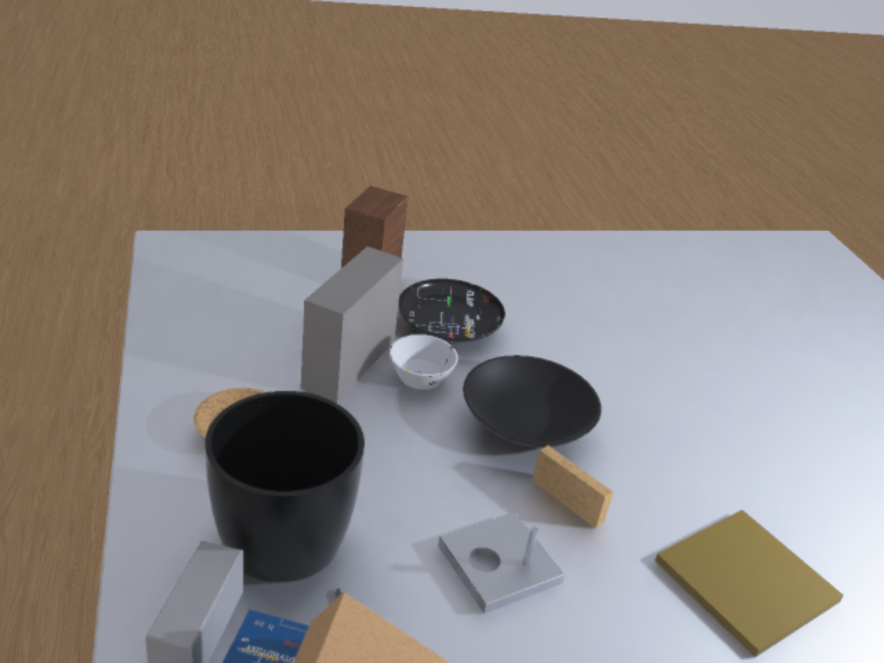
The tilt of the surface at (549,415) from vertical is 90 deg.
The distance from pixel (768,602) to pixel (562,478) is 182 mm.
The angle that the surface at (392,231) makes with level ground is 90 deg.
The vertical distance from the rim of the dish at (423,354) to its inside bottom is 22 mm.
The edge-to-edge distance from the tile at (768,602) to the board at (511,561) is 84 mm.
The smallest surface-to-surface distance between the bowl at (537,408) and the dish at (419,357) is 16 mm.
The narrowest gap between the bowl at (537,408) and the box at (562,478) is 11 mm.
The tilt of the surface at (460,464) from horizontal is 0 deg.
